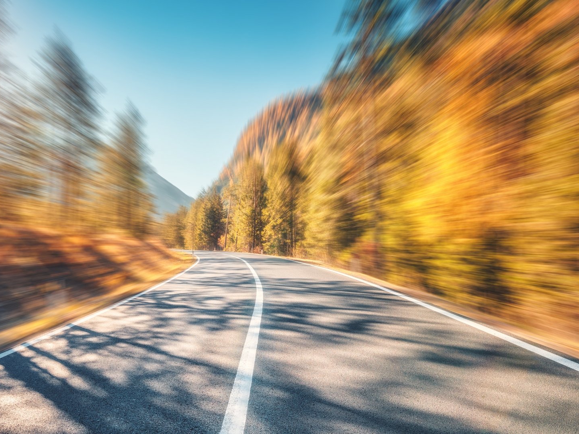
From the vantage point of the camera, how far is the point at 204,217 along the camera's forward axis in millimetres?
49164

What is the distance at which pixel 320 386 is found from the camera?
255 cm

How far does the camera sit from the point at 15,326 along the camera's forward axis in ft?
13.7

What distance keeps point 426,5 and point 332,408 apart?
38.2 ft

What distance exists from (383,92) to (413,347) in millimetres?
11367

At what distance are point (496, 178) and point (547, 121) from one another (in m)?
1.27

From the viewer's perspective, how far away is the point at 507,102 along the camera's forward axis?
656cm

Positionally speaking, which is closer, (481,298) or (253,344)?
(253,344)

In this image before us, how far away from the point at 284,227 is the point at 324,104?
15327 millimetres

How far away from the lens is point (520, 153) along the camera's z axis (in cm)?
614

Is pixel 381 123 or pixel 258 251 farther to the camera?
pixel 258 251

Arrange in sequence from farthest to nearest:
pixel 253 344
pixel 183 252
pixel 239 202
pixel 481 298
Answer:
pixel 239 202, pixel 183 252, pixel 481 298, pixel 253 344

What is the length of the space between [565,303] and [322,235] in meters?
15.3

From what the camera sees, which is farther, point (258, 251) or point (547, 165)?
point (258, 251)

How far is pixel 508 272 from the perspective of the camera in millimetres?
6286

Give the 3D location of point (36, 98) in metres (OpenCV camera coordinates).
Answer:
(-11.08, -5.19, 10.02)

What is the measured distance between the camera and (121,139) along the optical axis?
65.3 ft

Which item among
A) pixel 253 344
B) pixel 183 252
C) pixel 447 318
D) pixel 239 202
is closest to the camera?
pixel 253 344

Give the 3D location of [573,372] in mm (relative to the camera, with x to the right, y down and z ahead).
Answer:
(2445, 1424, 3244)

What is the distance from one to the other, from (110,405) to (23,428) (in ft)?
1.82

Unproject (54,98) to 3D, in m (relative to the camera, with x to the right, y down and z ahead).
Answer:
(-11.29, -5.68, 11.17)

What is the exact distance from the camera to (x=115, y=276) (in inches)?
394

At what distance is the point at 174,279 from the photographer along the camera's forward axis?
9.29 metres
